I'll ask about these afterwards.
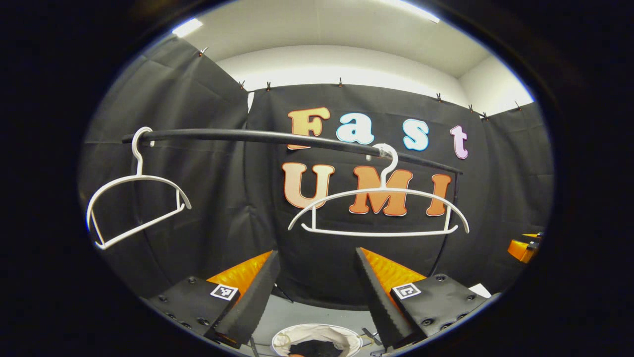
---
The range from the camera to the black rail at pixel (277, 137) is 20.9 cm.
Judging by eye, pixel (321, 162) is 96.2 cm from the camera.
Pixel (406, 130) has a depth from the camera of 88.6 cm.
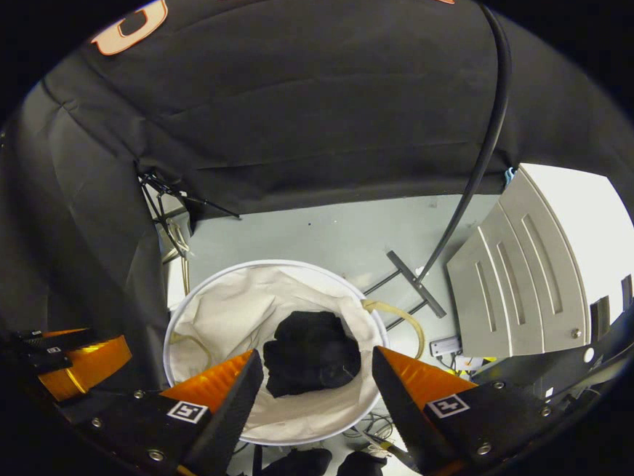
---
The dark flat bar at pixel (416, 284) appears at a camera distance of 89.9 cm.
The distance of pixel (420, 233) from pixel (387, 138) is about 51.5 cm.
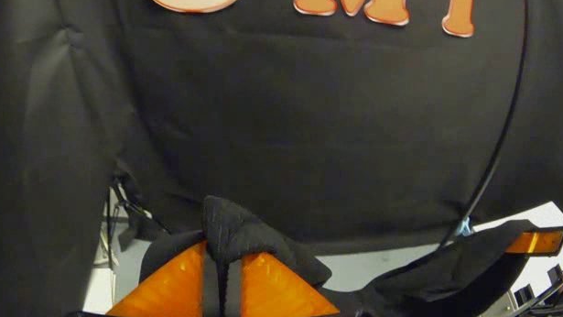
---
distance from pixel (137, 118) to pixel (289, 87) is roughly 52.6 cm
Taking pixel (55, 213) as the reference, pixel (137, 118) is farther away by 20.8 cm.
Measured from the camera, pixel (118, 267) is 108.2 cm away.
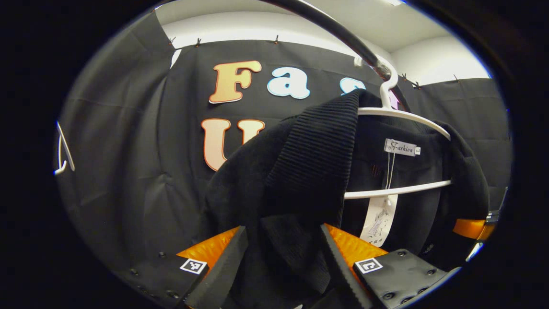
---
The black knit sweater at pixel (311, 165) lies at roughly 11.7 cm from the camera.
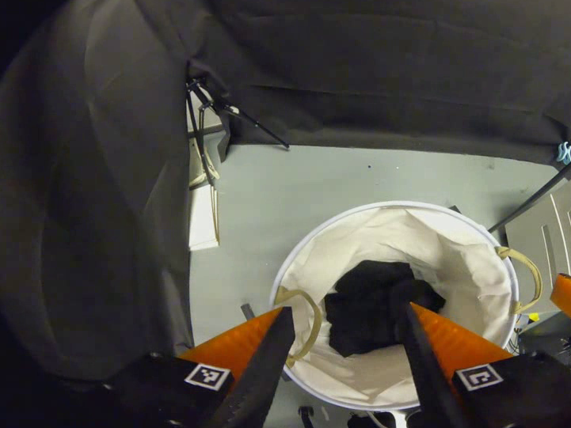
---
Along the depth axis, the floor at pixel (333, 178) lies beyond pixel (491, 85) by 49.6 cm.
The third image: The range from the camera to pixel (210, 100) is 86.8 cm.
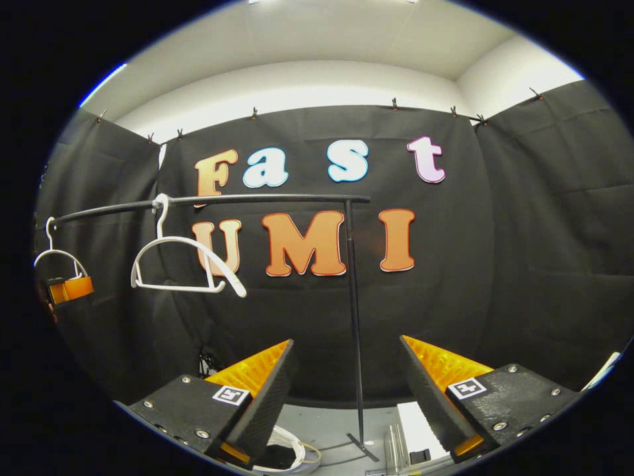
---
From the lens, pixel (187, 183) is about 109.7 cm away.
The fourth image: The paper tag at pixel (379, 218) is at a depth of 14.2 cm.
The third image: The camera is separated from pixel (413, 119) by 97.5 cm.
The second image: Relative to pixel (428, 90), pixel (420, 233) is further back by 44.9 cm.
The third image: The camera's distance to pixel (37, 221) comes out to 61.6 cm.
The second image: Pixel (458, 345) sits 71.9 cm from the camera.
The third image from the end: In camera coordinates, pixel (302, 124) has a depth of 12.7 cm.
